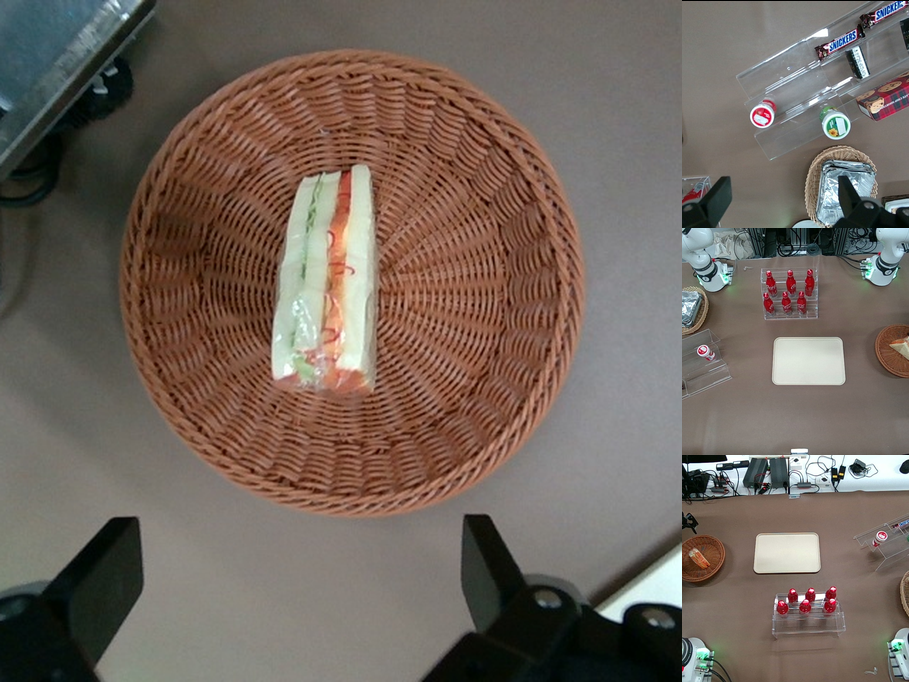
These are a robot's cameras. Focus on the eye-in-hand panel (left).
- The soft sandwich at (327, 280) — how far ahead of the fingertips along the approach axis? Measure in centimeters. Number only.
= 14.7
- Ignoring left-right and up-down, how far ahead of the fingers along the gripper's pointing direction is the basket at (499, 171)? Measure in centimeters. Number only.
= 19.8
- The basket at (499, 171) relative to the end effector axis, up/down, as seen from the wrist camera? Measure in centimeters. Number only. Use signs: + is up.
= 13.0
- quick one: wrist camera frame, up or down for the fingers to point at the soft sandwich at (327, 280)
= up
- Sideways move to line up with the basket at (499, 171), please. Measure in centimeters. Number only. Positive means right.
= 9.1
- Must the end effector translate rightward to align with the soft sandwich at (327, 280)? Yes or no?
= No.
